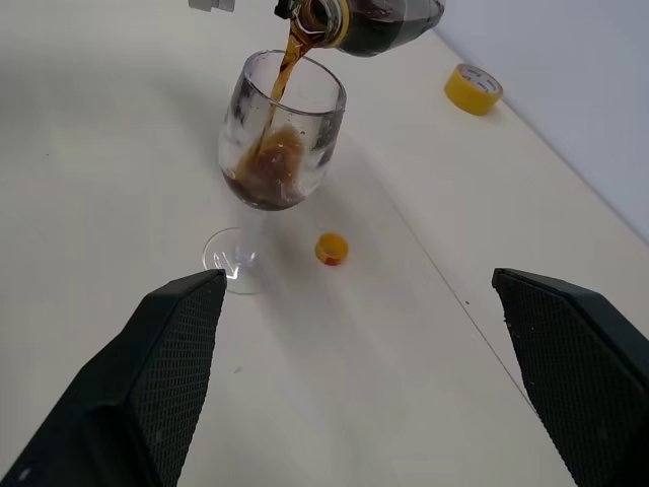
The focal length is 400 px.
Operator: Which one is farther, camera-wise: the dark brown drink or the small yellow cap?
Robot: small yellow cap
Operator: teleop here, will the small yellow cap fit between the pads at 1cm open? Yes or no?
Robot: no
